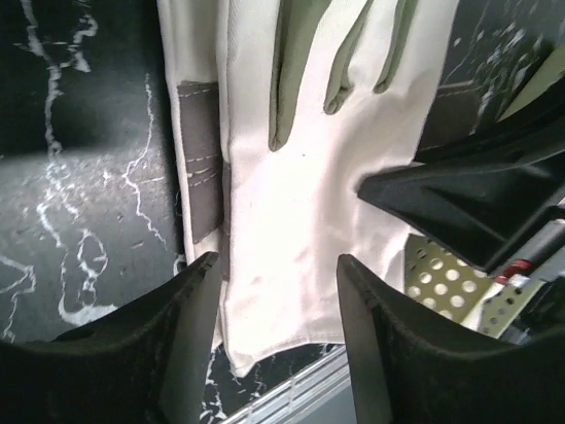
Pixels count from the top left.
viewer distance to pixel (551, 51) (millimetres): 356
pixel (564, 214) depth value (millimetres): 182
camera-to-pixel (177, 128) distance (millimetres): 166
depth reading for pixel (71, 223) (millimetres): 161
